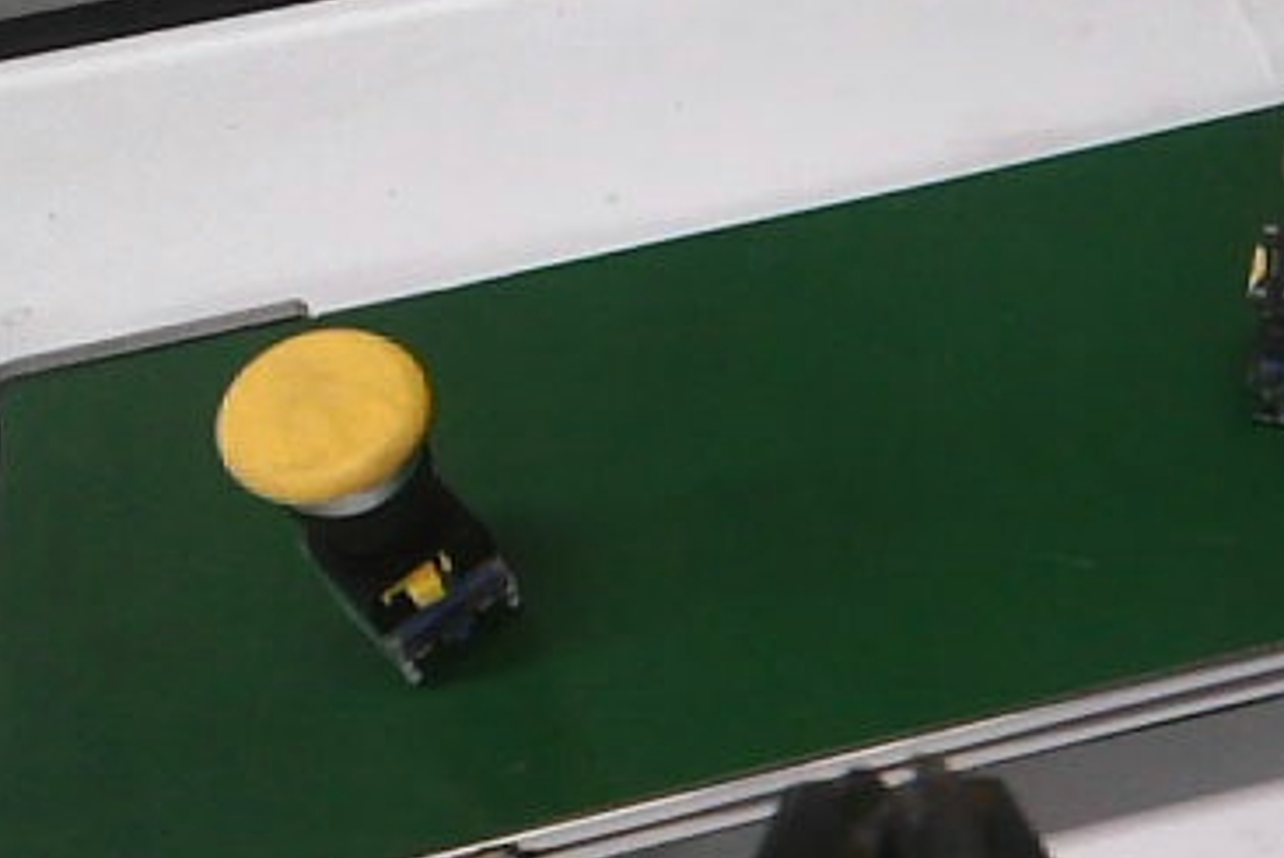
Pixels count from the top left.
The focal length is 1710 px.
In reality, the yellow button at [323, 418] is 3.7 cm wide.
